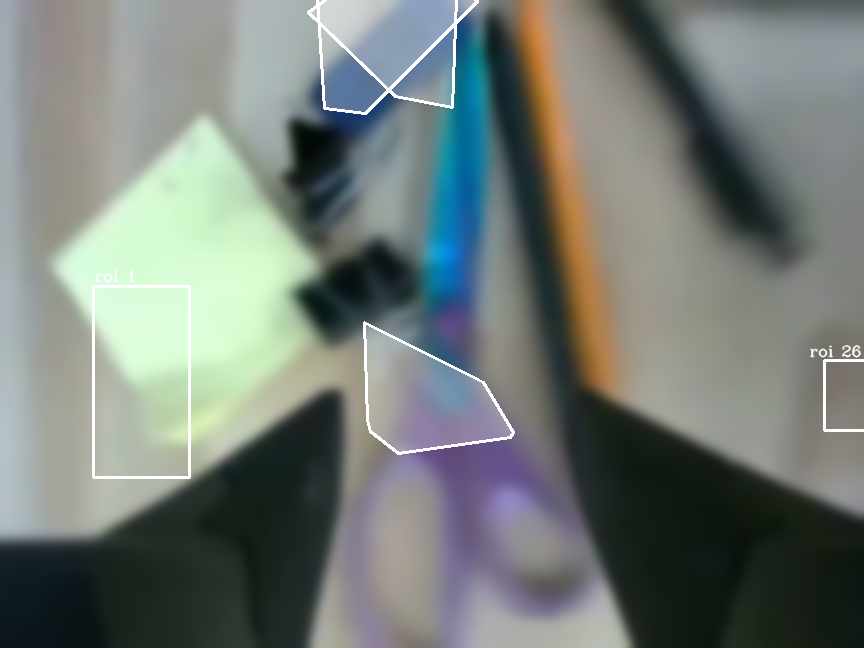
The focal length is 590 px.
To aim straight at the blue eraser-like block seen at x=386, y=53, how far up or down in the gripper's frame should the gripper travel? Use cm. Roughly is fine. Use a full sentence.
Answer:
Relative to where the jaws point in the wrist view, the blue eraser-like block seen at x=386, y=53 is 7 cm up.
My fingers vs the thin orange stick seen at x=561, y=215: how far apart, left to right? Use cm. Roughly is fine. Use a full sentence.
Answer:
The lateral offset of the thin orange stick seen at x=561, y=215 from the gripper fingertips is 3 cm right.
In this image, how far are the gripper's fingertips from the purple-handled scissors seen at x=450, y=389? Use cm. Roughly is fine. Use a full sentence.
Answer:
The straight-line distance between the gripper tips and the purple-handled scissors seen at x=450, y=389 is 8 cm.
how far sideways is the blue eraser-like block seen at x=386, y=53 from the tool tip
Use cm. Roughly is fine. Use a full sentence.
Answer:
Laterally, the blue eraser-like block seen at x=386, y=53 lies away from the gripper tips by 2 cm left.
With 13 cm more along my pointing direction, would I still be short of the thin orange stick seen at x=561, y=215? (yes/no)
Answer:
no
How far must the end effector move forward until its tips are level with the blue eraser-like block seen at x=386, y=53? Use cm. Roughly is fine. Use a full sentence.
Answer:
In the gripper's forward direction, the gap from the tips to the blue eraser-like block seen at x=386, y=53 measures 9 cm.
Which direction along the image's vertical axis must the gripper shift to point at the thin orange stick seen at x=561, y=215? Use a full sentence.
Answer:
Per the wrist feed, pointing the jaws at the thin orange stick seen at x=561, y=215 needs a move up.
